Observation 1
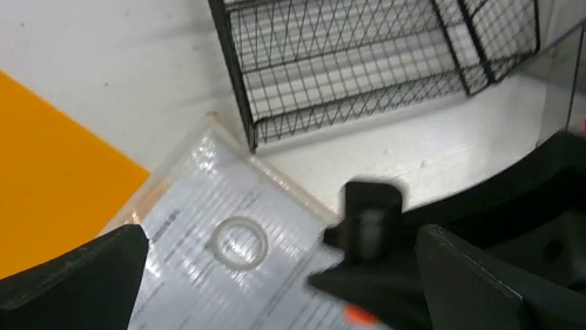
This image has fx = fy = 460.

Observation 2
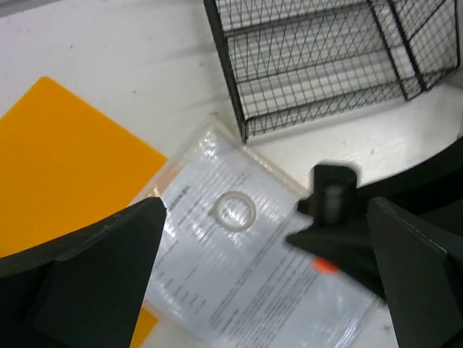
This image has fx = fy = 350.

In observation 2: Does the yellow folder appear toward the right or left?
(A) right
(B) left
B
